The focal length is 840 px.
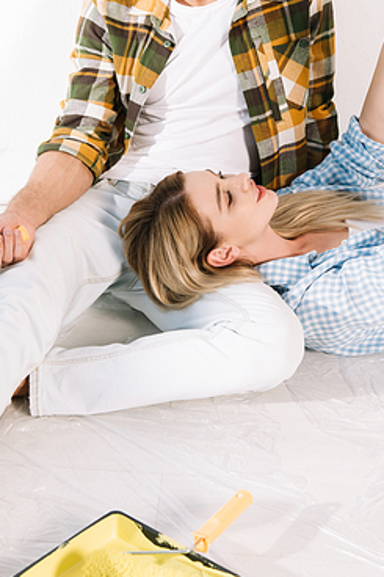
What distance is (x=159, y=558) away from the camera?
1157 millimetres

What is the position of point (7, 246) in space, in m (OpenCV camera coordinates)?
(-0.34, -0.08, 1.54)

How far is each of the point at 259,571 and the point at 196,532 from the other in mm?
114

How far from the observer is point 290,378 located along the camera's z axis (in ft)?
5.53

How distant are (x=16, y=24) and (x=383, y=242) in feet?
3.73

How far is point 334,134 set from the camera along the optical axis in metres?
2.05

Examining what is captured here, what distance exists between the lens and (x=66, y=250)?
161 centimetres

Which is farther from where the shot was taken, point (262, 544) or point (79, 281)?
point (79, 281)

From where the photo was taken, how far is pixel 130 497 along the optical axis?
1.36 meters

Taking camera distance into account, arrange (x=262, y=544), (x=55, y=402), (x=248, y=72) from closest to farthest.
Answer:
1. (x=262, y=544)
2. (x=55, y=402)
3. (x=248, y=72)

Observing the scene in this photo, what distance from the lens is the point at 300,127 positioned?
78.6 inches

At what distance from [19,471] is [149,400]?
25 cm

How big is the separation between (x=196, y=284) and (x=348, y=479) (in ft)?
1.43

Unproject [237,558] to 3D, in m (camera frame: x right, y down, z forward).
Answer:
(0.06, 0.38, 1.24)

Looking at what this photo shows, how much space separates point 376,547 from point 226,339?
0.41 meters

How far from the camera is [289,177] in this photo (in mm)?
2027

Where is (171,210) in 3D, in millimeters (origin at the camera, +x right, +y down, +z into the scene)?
(-39, -148, 1585)

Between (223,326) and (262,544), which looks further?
(223,326)

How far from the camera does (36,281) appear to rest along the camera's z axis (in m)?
1.50

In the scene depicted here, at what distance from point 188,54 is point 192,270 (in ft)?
1.96

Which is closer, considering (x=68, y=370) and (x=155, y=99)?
(x=68, y=370)

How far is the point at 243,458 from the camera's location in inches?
57.2

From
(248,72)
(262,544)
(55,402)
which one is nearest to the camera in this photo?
(262,544)
